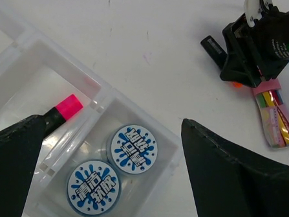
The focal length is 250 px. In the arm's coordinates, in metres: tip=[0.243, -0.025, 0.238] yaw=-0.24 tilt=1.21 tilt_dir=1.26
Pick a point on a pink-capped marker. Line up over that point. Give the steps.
Pink-capped marker: at (64, 108)
Spot straight below the gripper: (84, 155)
Gap right in the picture ≈ -0.033 m
Gap up in the picture ≈ 0.061 m
Picture right, in the arm's axes = (cos(yaw), sin(yaw)) = (cos(-0.24), sin(-0.24)) = (0.971, -0.238)
Picture up, in the arm's axes = (-sin(yaw), cos(yaw)) = (0.238, 0.971)
Move = gap right * picture right + gap up * picture up = -0.033 * (0.971, -0.238) + 0.061 * (0.238, 0.971) = (-0.018, 0.067) m
New position = tip + move = (0.243, -0.025) + (-0.018, 0.067) = (0.225, 0.042) m
Distance to move = sqrt((-0.018)^2 + 0.067^2) = 0.069 m
Lined up to begin with (within 0.02 m)? 0.069 >= 0.02, so no
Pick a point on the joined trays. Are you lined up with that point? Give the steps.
Joined trays: at (25, 40)
Spot straight below the gripper: (84, 155)
Gap right in the picture ≈ -0.086 m
Gap up in the picture ≈ 0.129 m
Picture right, in the arm's axes = (cos(yaw), sin(yaw)) = (cos(-0.24), sin(-0.24)) = (0.971, -0.238)
Picture up, in the arm's axes = (-sin(yaw), cos(yaw)) = (0.238, 0.971)
Move = gap right * picture right + gap up * picture up = -0.086 * (0.971, -0.238) + 0.129 * (0.238, 0.971) = (-0.053, 0.146) m
New position = tip + move = (0.243, -0.025) + (-0.053, 0.146) = (0.190, 0.121) m
Distance to move = sqrt((-0.053)^2 + 0.146^2) = 0.155 m
Lined up (within 0.02 m)? 0.155 >= 0.02, so no
